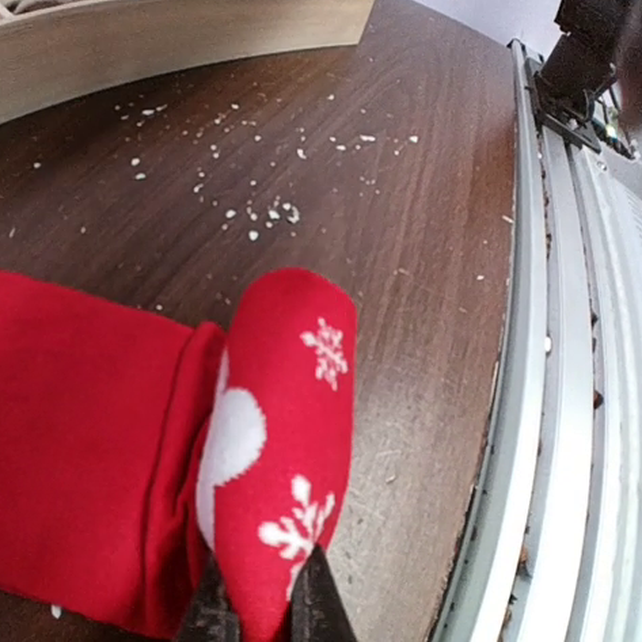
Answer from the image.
gripper to the red fabric at pixel 11,421 move?? left right up down fwd back Answer: 65 millimetres to the left, 22 millimetres up and 20 millimetres forward.
